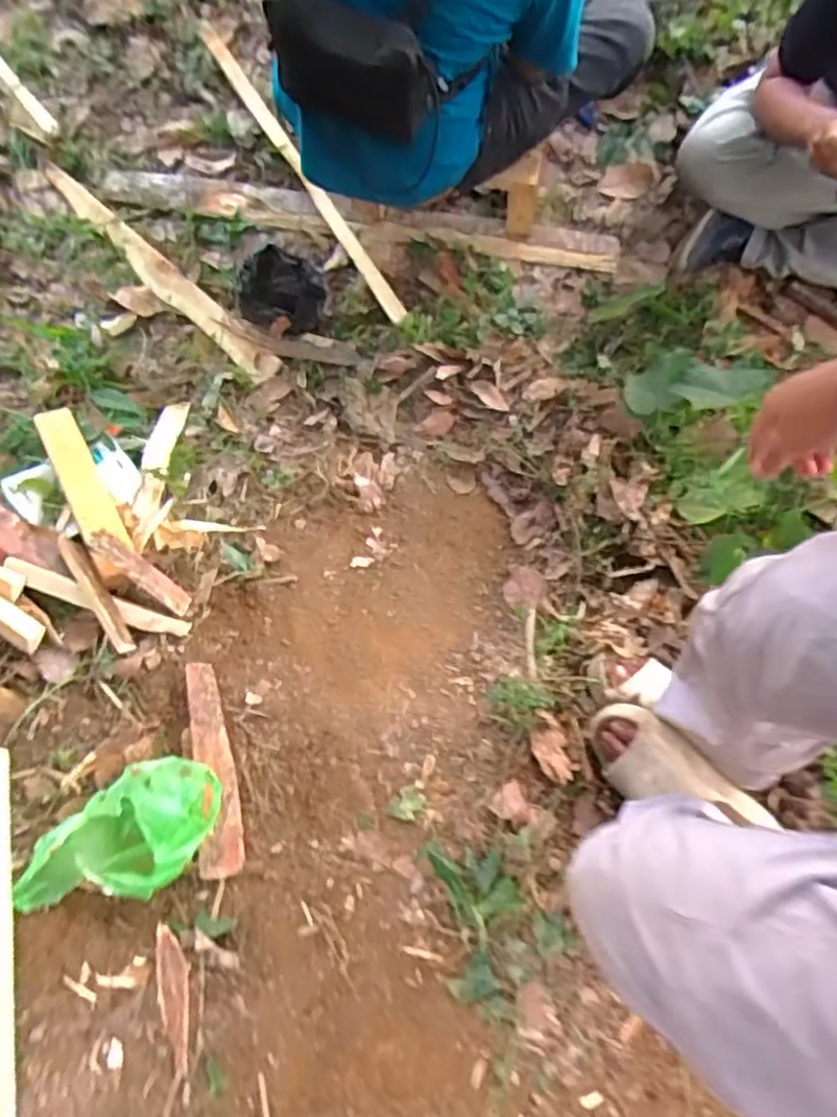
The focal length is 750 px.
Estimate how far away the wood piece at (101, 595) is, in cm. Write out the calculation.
Edge pixels: (62, 536), (129, 653)
Physical size ≈ 19.3 cm
Apparent size = √((129 − 62)² + (653 − 536)²) = 135 px
Depth = focal length × physical size / apparent size = 750 × 19.3 / 135 = 107.2 cm
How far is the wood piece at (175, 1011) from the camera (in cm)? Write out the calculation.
Edge pixels: (175, 934), (175, 1071)
Physical size ≈ 15.6 cm
Apparent size = 1071 − 934 = 137 px
Depth = focal length × physical size / apparent size = 750 × 15.6 / 137 = 85.4 cm
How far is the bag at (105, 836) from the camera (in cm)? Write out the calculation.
Edge pixels: (20, 914), (204, 764)
Physical size ≈ 29.5 cm
Apparent size = √((204 − 20)² + (914 − 764)²) = 237 px
Depth = focal length × physical size / apparent size = 750 × 29.5 / 237 = 93.4 cm
